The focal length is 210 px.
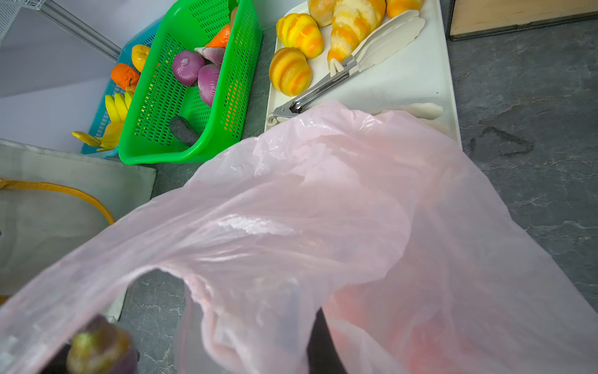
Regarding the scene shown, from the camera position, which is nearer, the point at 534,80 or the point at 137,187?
the point at 534,80

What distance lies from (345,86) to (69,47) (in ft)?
2.60

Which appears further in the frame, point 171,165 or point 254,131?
point 171,165

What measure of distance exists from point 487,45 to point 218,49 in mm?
470

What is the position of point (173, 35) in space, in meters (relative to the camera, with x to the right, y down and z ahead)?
(-0.307, -0.321, 0.498)

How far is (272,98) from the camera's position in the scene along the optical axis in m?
0.39

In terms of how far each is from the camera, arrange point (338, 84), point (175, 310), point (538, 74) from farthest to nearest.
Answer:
point (175, 310) > point (338, 84) > point (538, 74)

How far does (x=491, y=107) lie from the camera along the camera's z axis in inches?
8.86

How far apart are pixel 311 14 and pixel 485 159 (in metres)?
0.34

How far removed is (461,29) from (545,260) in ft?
0.80

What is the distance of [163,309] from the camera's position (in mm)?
389

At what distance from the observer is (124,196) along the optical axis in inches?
18.66

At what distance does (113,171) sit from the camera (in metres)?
0.46

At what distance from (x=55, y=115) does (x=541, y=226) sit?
3.184 ft

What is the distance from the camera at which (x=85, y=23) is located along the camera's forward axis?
23.30 inches

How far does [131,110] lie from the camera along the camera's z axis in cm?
43.2

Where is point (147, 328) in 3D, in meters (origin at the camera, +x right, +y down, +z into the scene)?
(-0.292, 0.263, 0.397)

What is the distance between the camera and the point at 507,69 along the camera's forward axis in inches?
8.96

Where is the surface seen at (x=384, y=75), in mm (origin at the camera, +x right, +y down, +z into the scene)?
(114, -136, 292)

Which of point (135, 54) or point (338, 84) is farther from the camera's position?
point (135, 54)

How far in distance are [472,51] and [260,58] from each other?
14.43 inches

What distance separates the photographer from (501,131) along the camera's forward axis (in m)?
0.21

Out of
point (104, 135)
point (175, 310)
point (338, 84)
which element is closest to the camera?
point (338, 84)
